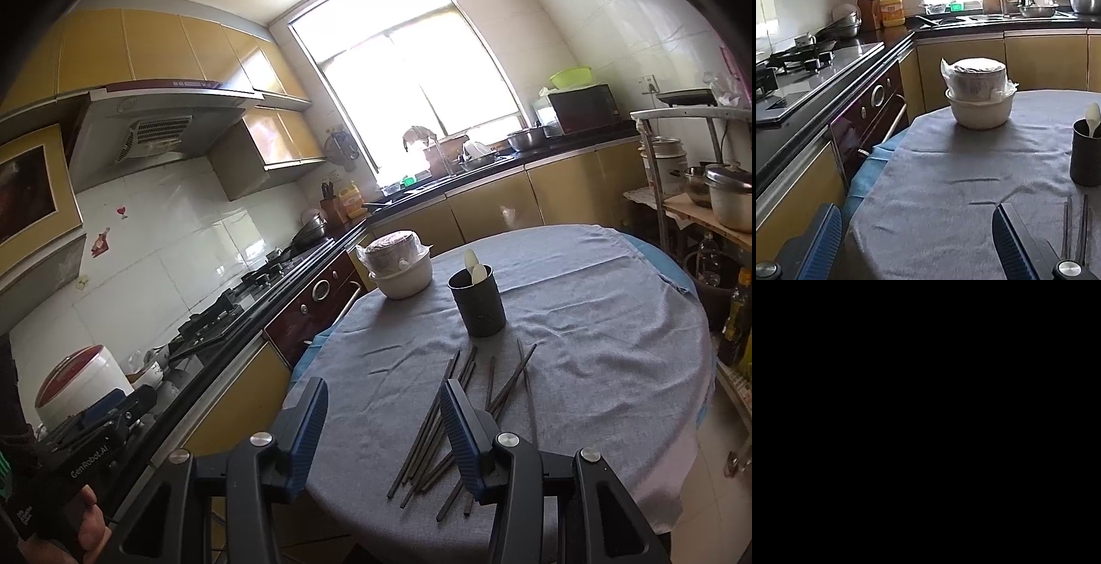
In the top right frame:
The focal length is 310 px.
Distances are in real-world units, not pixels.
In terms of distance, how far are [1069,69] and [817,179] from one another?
1.30 meters

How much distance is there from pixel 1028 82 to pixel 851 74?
96.2 centimetres

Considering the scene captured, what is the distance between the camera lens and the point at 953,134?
0.76 metres

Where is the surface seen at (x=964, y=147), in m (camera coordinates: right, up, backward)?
(0.082, -0.017, -0.699)

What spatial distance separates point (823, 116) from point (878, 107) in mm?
317

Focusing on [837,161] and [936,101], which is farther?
[936,101]

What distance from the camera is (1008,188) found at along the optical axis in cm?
54.4

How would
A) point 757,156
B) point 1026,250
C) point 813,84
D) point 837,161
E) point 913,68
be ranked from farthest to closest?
point 913,68, point 813,84, point 837,161, point 757,156, point 1026,250

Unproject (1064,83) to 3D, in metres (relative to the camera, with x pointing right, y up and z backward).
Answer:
(0.678, 0.273, -1.407)

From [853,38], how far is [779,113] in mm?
1169

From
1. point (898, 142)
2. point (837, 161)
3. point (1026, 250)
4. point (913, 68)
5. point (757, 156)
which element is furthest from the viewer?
point (913, 68)

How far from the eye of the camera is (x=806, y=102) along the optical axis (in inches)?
23.86

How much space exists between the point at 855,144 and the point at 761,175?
338mm

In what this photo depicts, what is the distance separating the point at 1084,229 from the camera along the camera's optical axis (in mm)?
415

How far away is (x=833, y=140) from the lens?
597 mm

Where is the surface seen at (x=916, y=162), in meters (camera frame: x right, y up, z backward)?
(-0.025, -0.049, -0.667)

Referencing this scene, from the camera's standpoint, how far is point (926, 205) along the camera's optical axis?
0.53 meters

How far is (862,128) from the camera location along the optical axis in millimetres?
746

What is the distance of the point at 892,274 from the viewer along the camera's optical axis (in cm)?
40.4

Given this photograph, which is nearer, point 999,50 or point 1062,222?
point 1062,222

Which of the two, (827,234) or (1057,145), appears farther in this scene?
(1057,145)

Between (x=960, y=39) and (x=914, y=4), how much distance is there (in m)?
0.66

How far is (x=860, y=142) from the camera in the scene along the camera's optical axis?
0.73 metres
